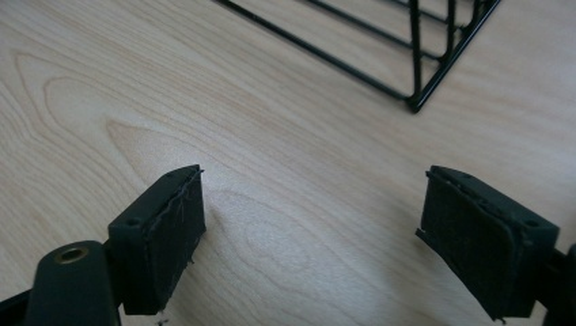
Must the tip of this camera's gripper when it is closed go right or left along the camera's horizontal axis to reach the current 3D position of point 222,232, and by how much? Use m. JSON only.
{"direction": "left", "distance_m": 0.032}

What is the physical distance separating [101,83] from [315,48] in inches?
4.08

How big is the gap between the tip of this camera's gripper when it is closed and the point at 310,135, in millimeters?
21

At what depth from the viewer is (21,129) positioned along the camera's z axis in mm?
123

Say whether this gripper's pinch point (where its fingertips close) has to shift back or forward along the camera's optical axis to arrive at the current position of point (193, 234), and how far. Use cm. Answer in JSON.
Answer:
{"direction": "back", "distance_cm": 3.0}

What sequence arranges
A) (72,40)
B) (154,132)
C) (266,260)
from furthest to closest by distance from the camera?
(72,40)
(154,132)
(266,260)

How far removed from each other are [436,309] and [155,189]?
0.297 ft

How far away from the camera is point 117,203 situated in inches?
4.23

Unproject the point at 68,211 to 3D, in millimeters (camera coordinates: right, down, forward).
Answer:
(-79, 18, 106)

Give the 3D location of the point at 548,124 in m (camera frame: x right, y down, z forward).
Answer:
(0.114, -0.017, 0.129)

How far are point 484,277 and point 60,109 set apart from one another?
0.539 ft

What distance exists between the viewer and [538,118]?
13.0cm

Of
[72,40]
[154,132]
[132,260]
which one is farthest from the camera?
[72,40]

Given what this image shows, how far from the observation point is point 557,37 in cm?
15.6

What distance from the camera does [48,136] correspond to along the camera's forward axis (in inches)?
4.78

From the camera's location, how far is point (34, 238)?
0.331ft

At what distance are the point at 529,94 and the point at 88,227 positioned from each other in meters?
0.194

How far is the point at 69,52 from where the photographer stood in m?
0.146

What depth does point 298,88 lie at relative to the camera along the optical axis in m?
0.136

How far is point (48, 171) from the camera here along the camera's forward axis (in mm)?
114

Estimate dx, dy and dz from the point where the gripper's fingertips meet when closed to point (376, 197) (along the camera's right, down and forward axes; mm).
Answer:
(24, 6, -2)

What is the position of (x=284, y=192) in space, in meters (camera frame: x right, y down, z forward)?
(-0.001, 0.011, 0.110)

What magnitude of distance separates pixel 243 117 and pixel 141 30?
0.268 feet

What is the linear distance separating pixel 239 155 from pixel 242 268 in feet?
0.142

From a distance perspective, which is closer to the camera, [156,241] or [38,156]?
[156,241]

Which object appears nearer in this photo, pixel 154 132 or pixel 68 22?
pixel 154 132

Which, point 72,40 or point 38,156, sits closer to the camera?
point 38,156
